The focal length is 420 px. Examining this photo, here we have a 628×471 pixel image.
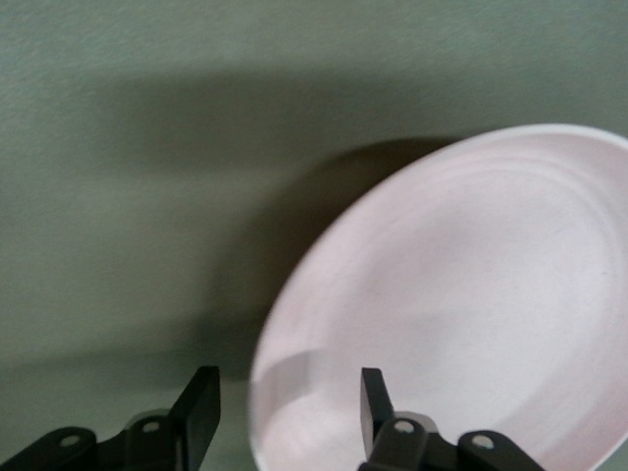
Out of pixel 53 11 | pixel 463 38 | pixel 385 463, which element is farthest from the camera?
pixel 463 38

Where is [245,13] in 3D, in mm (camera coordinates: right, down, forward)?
(-22, -71, 137)

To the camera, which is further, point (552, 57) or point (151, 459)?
point (552, 57)

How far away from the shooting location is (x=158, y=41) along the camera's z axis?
0.134 m

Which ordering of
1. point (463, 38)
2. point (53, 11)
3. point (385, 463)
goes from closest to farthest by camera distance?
point (385, 463), point (53, 11), point (463, 38)

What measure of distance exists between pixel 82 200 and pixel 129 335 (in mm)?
54

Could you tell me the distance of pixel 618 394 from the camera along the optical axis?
199mm

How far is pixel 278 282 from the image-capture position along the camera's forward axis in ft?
0.557

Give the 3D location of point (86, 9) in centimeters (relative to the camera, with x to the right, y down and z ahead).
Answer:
(-6.8, -6.7, 12.7)

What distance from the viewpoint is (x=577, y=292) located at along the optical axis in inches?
7.48

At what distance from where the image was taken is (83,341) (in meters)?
0.158

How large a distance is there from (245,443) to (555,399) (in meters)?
0.152

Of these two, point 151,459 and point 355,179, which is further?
point 355,179

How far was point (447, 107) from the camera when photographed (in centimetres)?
16.3

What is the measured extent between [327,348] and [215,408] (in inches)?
1.88

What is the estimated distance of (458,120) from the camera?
0.165 meters

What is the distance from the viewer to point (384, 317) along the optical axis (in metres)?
0.171

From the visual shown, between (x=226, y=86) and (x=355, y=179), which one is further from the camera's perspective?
(x=355, y=179)

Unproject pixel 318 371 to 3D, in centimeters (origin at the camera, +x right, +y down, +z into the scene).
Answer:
(0.2, 5.5, 17.0)

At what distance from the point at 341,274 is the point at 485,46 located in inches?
3.97

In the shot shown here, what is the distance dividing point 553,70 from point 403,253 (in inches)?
3.73

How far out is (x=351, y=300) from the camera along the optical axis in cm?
16.4

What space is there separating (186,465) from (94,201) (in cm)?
9.0
